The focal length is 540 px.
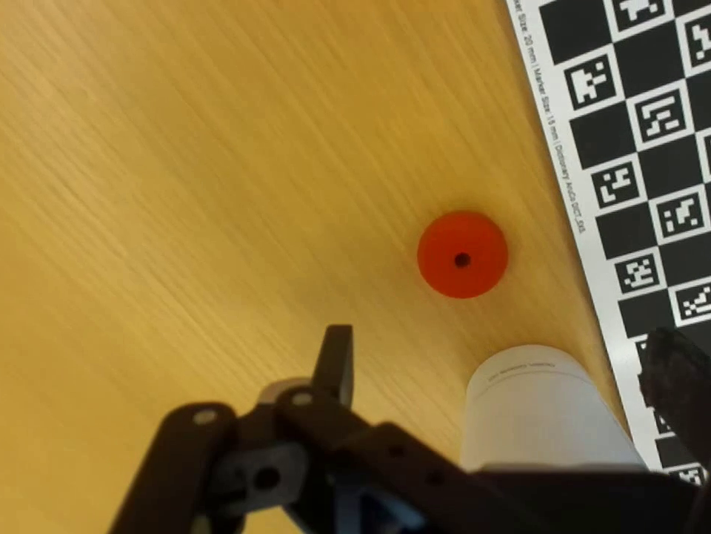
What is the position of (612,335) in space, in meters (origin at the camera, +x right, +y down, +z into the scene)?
(0.112, 0.030, 0.229)

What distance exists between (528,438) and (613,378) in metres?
0.086

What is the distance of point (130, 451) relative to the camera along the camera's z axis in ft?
1.003

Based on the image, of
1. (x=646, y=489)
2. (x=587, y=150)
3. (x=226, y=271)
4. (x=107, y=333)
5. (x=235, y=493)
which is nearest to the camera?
(x=646, y=489)

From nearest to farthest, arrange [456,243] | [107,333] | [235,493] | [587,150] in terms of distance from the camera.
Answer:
[235,493] < [587,150] < [456,243] < [107,333]

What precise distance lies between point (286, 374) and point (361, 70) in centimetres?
14.7

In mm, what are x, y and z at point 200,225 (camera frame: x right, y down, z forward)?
(-67, -18, 241)

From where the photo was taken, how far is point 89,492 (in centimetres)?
32.4

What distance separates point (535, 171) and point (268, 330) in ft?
0.458

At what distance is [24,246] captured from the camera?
0.258 meters

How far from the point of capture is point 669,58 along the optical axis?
0.587 ft

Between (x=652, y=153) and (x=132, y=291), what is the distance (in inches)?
9.00

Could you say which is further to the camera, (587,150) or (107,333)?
(107,333)

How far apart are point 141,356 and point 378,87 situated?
17.4 centimetres

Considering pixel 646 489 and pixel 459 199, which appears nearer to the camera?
pixel 646 489

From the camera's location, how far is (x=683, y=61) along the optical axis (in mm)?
178

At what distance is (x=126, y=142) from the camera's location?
9.03 inches

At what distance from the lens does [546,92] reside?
0.191 m

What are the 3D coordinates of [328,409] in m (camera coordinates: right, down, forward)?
(-0.005, 0.029, 0.111)

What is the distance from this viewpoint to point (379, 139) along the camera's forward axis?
214mm

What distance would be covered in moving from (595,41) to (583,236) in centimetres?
7.3

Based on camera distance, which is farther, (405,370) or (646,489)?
(405,370)

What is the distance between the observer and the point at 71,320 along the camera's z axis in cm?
27.2
